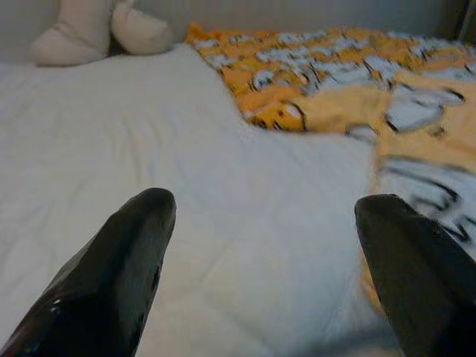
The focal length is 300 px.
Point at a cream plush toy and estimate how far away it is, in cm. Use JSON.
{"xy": [76, 40], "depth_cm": 100.0}
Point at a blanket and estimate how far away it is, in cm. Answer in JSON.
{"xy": [394, 91], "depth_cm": 53.2}
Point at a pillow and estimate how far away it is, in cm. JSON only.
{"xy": [143, 35], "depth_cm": 103.9}
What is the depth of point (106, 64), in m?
0.939
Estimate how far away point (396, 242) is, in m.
0.077
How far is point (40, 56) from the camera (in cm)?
97.1
